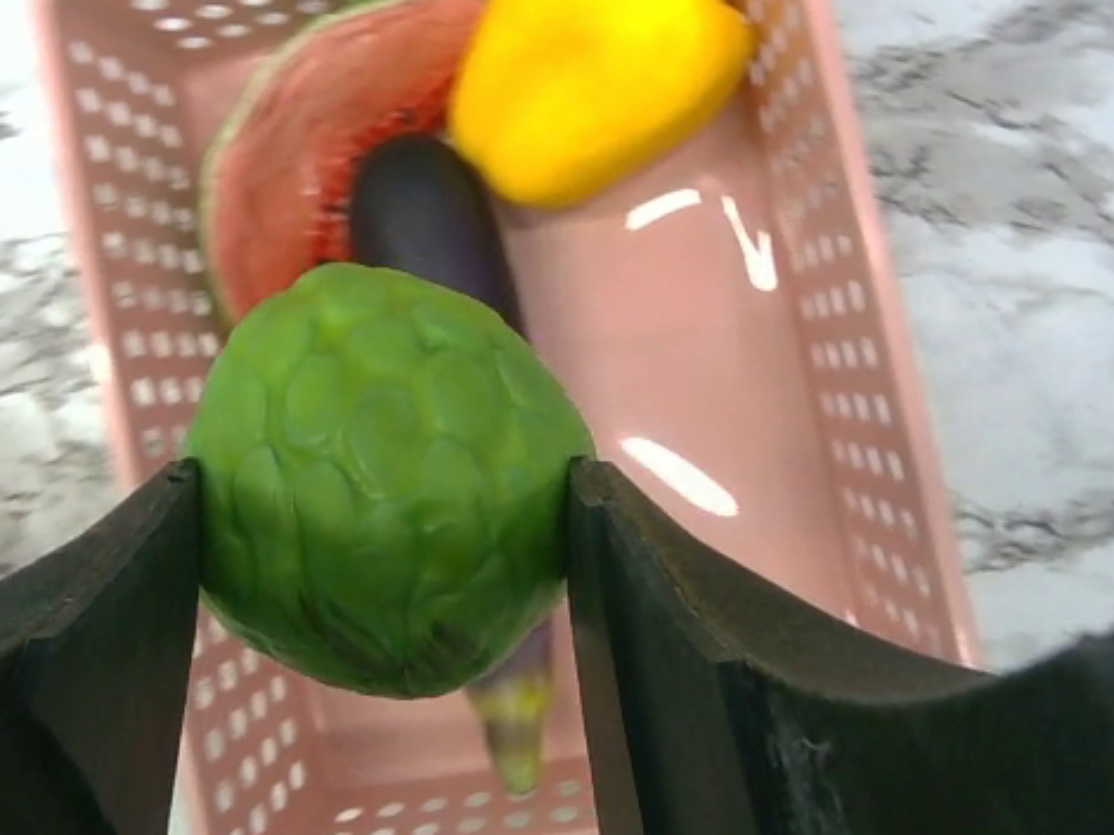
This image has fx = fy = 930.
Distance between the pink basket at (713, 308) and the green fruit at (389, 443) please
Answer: ~20.5 centimeters
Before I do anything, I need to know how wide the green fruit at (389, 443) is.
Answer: ~5.8 centimeters
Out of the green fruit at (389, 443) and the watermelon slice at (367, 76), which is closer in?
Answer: the green fruit
